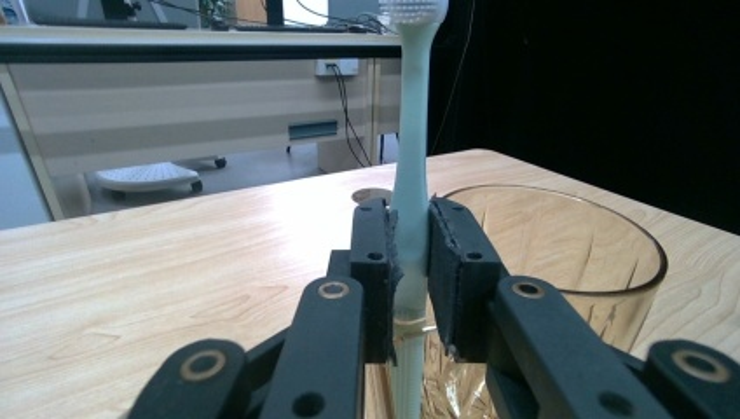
> Which is closer to the camera if you compare the surface at (390,68) and the pale green plastic toothbrush?
Going with the pale green plastic toothbrush.
> what is distance of the surface at (451,273) to the camera
That's 82 millimetres.
